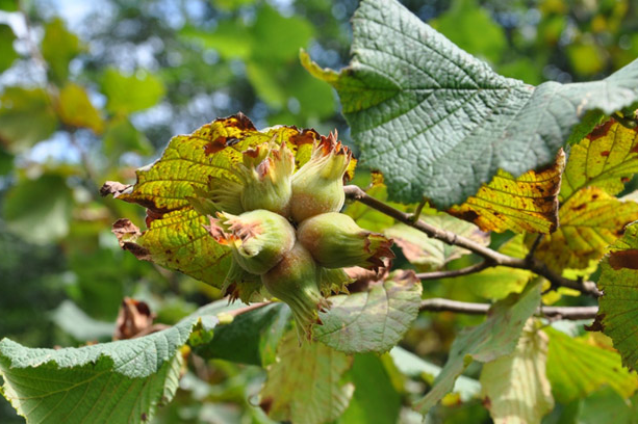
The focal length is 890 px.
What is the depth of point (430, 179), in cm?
22.8
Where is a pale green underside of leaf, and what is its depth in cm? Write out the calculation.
Position in the image: (485, 341)
Opposite edges: (415, 408), (540, 284)
Size in pixels = √((540 - 415)² + (408 - 284)²) = 176 px
Actual size ≈ 5.9 cm
Distance from the camera = focal length × actual size / size in pixels = 890 × 5.9 / 176 = 29.8 cm
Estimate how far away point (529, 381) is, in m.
0.35
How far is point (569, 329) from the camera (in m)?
0.36
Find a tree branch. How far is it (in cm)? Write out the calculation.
Position in the image: (474, 245)
Opposite edges: (345, 191), (598, 295)
Size in pixels = √((598 - 345)² + (295 - 191)²) = 274 px
Actual size ≈ 9.2 cm
Distance from the camera = focal length × actual size / size in pixels = 890 × 9.2 / 274 = 29.9 cm
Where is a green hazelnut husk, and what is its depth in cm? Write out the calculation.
Position in the image: (342, 242)
Opposite edges: (297, 230), (393, 256)
Size in pixels = √((393 - 297)² + (256 - 230)²) = 99 px
Actual size ≈ 2.7 cm
Distance from the camera = focal length × actual size / size in pixels = 890 × 2.7 / 99 = 24.3 cm
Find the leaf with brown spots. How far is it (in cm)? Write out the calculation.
Position in the image: (187, 184)
Opposite edges: (135, 255), (269, 128)
Size in pixels = √((269 - 135)² + (255 - 128)²) = 185 px
Actual size ≈ 5.4 cm
Distance from the camera = focal length × actual size / size in pixels = 890 × 5.4 / 185 = 26.0 cm
